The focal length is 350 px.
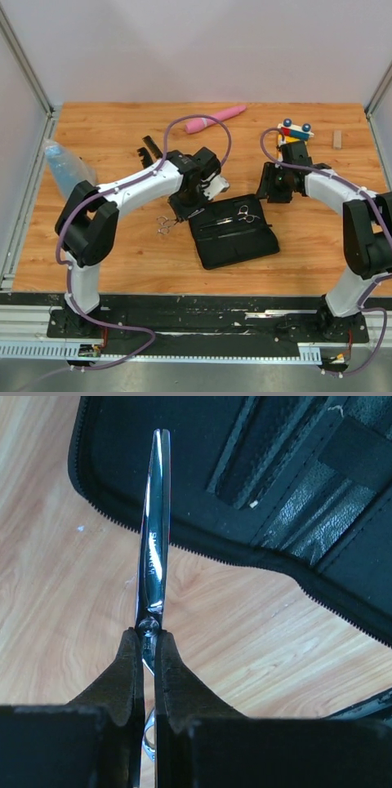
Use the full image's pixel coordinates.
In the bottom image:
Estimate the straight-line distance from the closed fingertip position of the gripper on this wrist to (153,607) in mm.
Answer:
21

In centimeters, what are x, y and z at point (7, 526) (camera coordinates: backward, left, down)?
(-16.9, 9.5, -3.3)

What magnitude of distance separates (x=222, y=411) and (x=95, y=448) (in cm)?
5.1

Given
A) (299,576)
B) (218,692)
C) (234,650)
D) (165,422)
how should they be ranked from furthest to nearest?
(218,692) → (234,650) → (299,576) → (165,422)

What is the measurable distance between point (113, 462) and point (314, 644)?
0.17 m

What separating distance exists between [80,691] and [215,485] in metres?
0.20

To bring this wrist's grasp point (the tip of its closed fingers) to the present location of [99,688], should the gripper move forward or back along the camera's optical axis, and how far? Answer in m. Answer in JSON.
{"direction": "back", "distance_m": 0.066}

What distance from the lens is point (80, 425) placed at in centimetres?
13.0

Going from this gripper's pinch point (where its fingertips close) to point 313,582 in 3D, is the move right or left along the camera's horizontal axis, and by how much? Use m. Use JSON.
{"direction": "right", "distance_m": 0.076}

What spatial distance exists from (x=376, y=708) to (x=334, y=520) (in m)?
0.19

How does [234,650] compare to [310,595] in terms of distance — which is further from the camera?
[234,650]

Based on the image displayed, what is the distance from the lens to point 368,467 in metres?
0.14

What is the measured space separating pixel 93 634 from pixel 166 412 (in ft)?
0.47

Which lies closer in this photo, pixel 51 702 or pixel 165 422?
pixel 165 422

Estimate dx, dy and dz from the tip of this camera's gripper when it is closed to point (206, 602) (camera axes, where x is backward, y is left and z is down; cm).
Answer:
(-5.9, -2.5, -1.2)

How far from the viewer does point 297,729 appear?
0.03m

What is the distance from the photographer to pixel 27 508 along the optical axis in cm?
16.2

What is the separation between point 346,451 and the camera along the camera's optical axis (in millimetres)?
141

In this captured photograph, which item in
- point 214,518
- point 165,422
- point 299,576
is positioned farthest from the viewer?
point 299,576

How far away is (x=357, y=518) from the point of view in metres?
0.16

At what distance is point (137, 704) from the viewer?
75 mm

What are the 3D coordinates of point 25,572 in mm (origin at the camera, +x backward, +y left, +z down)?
(-187, 96, -11)

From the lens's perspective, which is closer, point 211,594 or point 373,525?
point 373,525

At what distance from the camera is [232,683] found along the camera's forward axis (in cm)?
26.0

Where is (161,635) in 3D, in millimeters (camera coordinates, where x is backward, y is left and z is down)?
(-129, 13, 16)

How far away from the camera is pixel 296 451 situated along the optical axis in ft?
0.46

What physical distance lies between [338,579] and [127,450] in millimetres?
116
